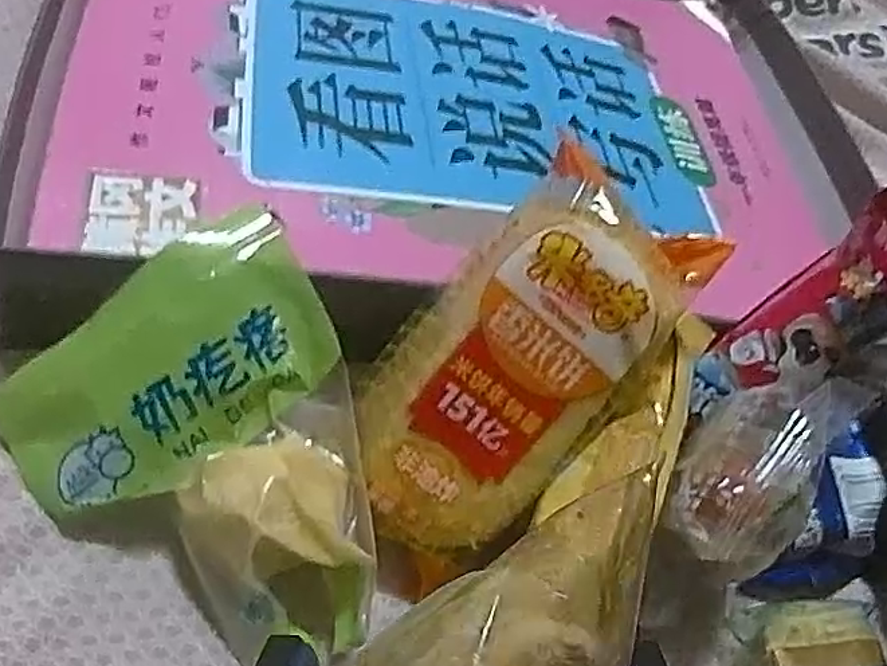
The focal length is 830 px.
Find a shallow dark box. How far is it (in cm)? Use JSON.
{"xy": [58, 62], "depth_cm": 20.3}
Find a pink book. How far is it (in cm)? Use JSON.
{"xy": [432, 91], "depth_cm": 26.4}
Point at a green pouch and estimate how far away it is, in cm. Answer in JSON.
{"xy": [177, 386], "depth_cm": 16.1}
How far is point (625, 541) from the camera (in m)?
0.123
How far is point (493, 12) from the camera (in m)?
0.302
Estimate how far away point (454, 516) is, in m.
0.176
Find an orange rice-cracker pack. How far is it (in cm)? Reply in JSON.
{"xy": [526, 386], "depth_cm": 17.1}
